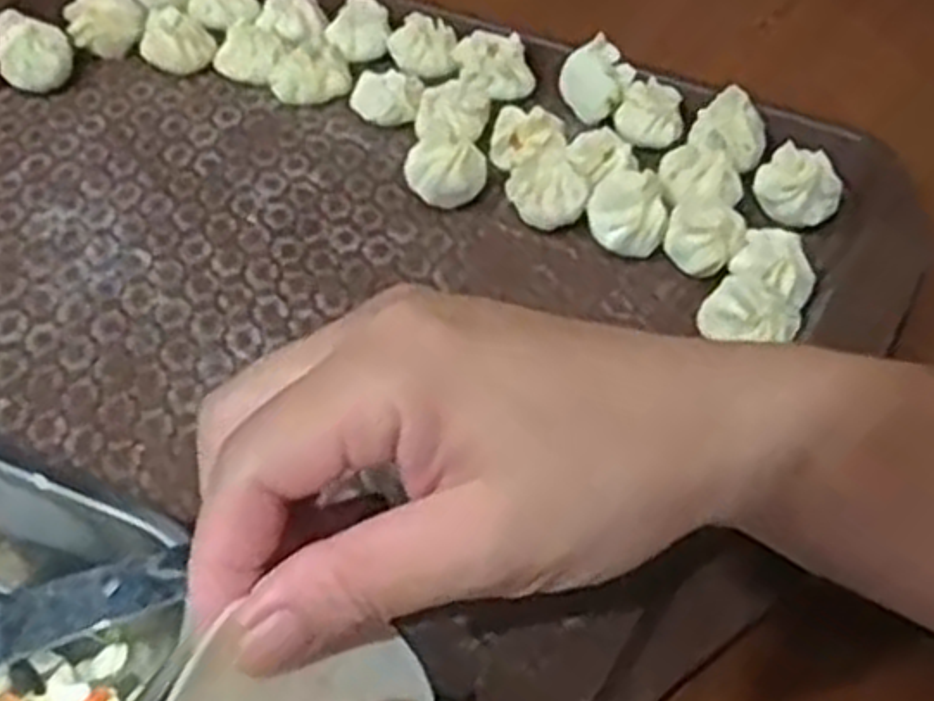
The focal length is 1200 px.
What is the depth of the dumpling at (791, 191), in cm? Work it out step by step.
Edges: (750, 186), (844, 187)
Physical span ~ 3.6 cm
Span in pixels = sqrt((844 - 750)**2 + (187 - 186)**2) = 94 px
Distance from the camera = focal length * physical span / span in pixels = 1200 * 3.6 / 94 = 46.0 cm
